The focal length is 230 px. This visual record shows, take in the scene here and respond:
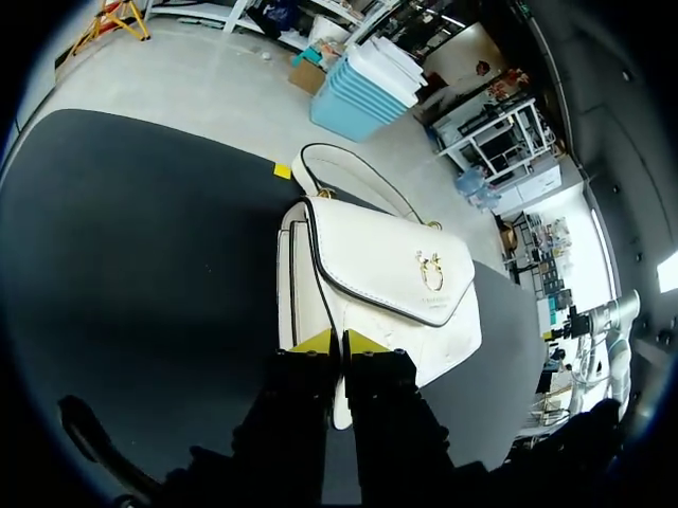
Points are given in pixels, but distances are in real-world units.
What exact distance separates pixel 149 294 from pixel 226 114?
1.378 meters

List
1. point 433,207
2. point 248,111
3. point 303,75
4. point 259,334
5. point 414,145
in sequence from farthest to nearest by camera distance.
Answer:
point 414,145 → point 433,207 → point 303,75 → point 248,111 → point 259,334

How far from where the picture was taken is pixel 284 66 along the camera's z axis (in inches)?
60.73

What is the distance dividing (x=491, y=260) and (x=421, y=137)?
93.83 inches

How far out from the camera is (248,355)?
0.436 feet

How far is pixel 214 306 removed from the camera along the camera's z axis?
0.430 feet

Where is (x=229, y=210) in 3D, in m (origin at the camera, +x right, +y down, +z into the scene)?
(-0.086, -0.033, 0.159)

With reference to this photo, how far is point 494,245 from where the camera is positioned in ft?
12.197

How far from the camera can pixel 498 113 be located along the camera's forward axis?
2.044 meters

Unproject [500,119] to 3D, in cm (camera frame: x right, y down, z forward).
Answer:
(224.4, -184.3, 209.1)

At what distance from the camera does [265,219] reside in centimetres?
17.6

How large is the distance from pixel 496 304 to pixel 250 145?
1.301 metres

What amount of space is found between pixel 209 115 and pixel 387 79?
3.566 ft

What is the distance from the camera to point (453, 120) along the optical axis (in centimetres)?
268.0

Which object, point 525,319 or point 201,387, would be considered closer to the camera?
point 201,387

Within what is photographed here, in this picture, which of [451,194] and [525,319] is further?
[451,194]

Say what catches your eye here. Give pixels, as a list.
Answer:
- white bag [371, 286]
- gold clasp [432, 271]

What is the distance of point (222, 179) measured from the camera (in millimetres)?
162
